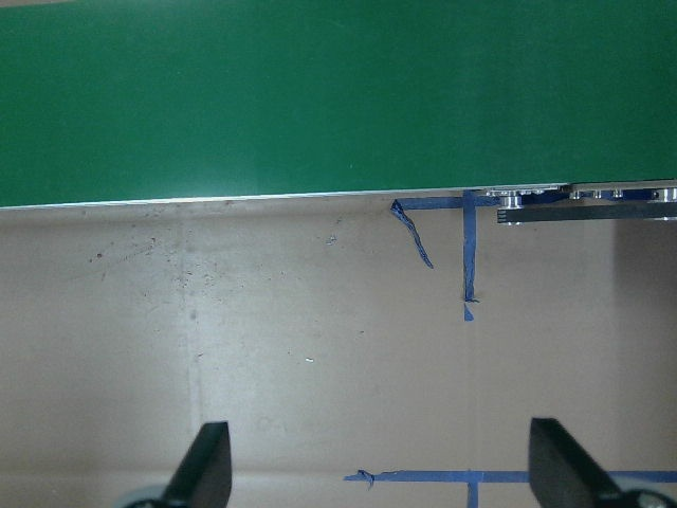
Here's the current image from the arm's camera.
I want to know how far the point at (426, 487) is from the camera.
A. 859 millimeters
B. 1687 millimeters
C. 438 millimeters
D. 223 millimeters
C
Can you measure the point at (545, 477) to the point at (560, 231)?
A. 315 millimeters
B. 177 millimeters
A
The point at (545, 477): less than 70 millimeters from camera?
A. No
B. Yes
A
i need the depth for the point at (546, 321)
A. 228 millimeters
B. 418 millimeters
B
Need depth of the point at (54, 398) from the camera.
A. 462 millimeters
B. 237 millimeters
A
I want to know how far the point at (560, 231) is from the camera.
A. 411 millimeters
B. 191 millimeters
A
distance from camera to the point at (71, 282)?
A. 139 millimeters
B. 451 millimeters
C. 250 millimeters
B
